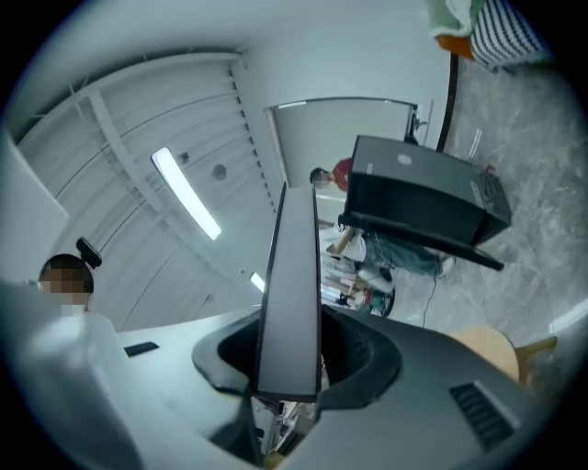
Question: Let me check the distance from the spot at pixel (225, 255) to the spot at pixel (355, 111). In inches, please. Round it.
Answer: 119 in

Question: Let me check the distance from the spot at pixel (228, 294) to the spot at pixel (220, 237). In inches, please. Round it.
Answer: 50 in

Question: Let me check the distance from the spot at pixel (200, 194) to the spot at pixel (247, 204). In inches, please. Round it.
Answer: 36 in

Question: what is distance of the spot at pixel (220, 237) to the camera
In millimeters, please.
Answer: 2091 mm

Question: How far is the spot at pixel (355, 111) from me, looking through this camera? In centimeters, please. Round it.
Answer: 142 cm

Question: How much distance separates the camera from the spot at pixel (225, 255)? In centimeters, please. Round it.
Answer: 229 cm

